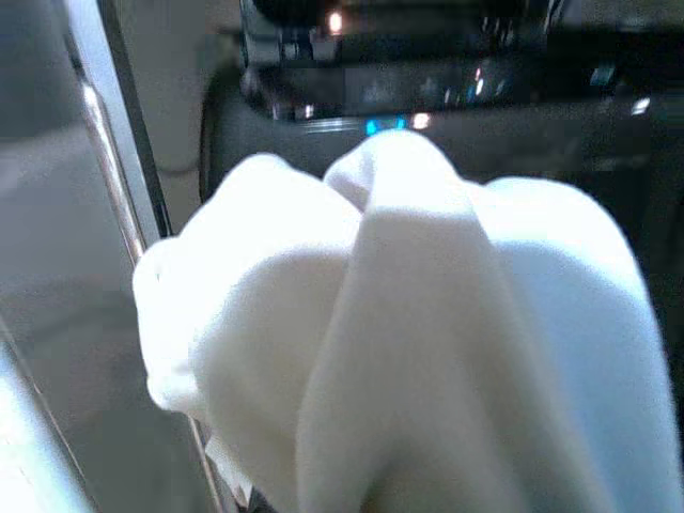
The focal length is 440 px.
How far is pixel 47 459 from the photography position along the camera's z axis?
0.19 metres

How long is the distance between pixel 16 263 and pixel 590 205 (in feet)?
0.68

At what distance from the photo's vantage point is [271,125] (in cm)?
31.0

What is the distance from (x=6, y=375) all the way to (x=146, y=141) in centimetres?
17.0

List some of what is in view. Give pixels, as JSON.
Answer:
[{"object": "white cloth", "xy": [406, 342]}]

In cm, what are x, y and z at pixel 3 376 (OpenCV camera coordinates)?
(-13.1, 4.6, 16.6)

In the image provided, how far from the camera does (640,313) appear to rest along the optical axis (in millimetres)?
69

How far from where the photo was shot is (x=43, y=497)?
0.607 ft

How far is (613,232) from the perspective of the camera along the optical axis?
0.08m

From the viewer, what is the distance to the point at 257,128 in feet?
1.02

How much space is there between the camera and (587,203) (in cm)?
7.9

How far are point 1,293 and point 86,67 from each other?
140 mm

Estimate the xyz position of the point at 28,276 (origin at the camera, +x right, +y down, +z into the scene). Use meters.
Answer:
(-0.136, 0.008, 0.185)

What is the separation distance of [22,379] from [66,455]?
0.05 meters

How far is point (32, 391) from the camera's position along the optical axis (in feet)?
0.59
